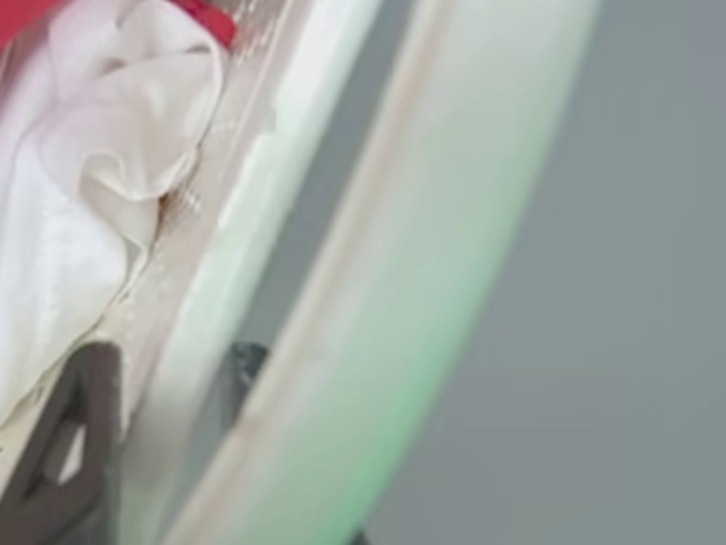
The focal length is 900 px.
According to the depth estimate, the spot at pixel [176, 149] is 17.6 cm from the camera.
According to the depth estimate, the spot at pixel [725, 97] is 42.1 cm from the camera.
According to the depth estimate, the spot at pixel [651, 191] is 41.7 cm from the camera.
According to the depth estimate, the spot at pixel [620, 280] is 41.2 cm from the camera.
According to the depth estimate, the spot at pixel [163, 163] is 17.5 cm from the camera.
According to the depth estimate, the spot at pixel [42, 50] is 18.0 cm from the camera.
